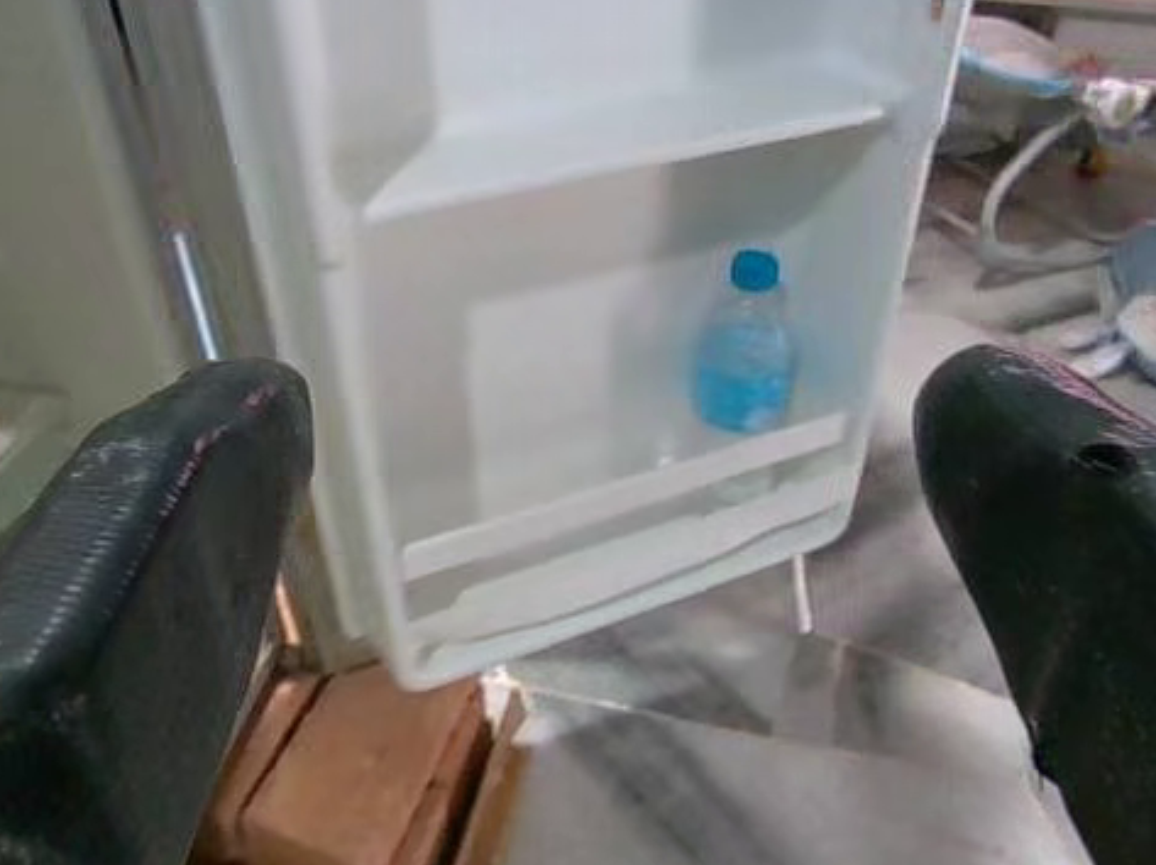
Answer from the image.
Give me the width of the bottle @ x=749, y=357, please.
0.065 m
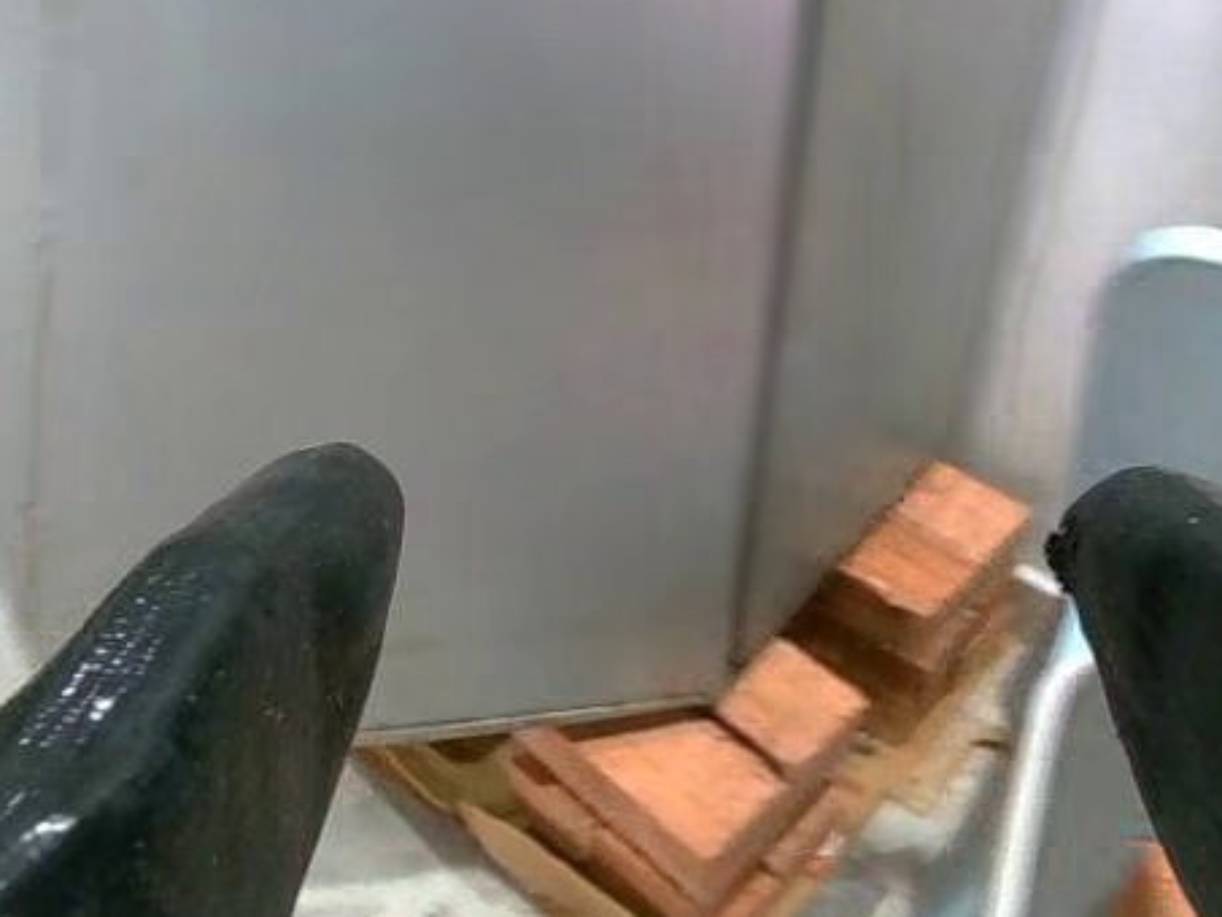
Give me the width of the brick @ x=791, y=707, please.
0.094 m
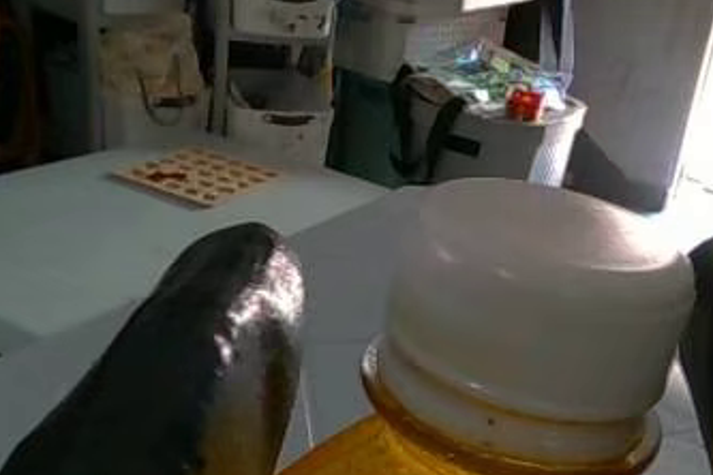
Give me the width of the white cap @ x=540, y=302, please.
0.027 m
